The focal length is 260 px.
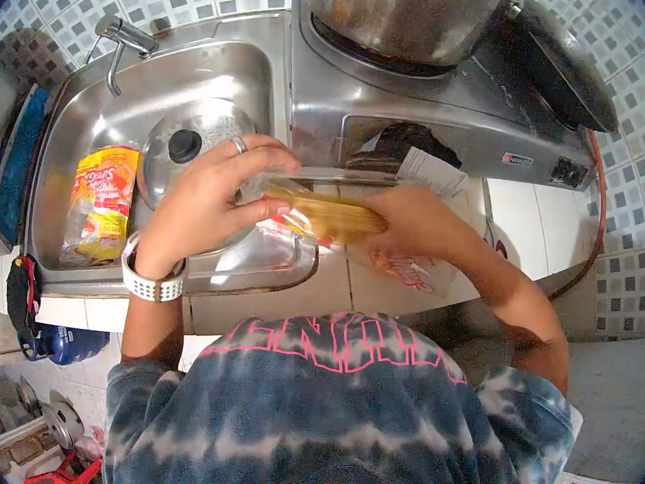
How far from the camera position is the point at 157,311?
190 millimetres

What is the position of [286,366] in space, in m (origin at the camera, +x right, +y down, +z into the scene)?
(-0.025, 0.086, 0.164)

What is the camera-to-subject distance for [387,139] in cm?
28.2

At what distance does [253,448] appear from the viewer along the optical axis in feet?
0.363

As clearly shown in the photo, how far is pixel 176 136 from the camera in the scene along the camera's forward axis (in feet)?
1.265

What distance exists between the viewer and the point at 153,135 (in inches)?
17.43

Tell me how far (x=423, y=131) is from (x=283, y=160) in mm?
196

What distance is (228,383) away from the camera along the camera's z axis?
0.146m

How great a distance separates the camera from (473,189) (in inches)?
13.98

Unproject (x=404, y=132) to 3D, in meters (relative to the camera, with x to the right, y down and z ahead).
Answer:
(0.097, -0.131, 0.278)

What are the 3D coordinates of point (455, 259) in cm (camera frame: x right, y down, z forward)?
(12.6, 1.7, 22.3)

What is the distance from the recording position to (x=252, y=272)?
0.996 feet

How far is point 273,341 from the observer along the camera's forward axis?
0.606 ft
